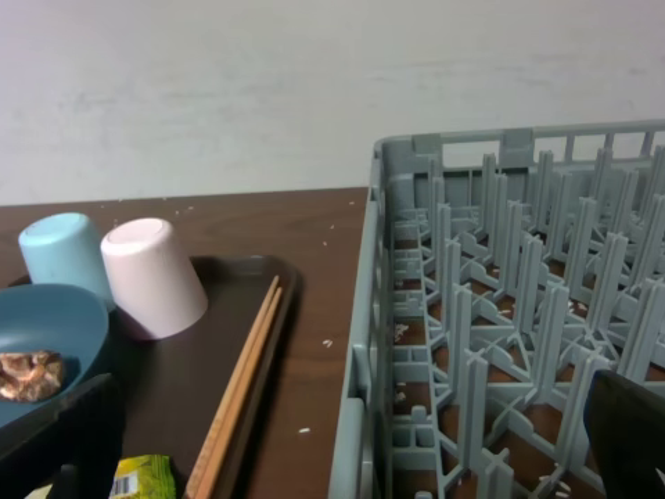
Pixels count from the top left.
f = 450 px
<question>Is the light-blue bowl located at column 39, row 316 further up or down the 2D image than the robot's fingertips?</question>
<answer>up</answer>
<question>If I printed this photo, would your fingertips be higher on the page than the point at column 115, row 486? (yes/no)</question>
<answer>yes</answer>
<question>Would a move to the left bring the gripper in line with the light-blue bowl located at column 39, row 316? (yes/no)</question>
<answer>yes</answer>
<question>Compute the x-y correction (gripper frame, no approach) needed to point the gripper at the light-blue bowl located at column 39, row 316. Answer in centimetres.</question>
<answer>26.5 cm to the left / 13.4 cm down</answer>
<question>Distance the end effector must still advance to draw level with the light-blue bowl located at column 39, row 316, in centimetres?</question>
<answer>around 23.8 cm</answer>
